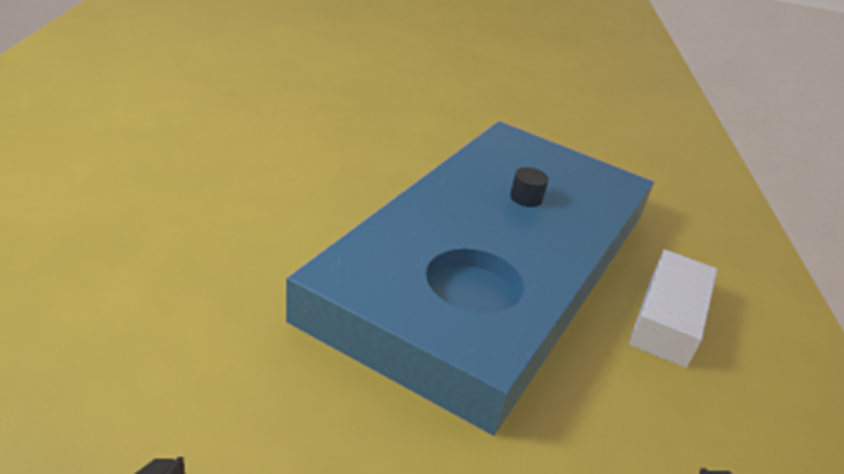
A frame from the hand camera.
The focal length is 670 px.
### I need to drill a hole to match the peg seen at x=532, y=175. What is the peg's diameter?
approximately 1.8 cm

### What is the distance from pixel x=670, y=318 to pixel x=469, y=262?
approximately 9.6 cm

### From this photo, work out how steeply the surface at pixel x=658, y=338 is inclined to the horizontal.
approximately 90 degrees

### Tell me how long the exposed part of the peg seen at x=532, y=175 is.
approximately 1.4 cm

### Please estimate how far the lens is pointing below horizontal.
approximately 35 degrees

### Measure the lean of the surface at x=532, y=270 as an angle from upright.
approximately 90 degrees

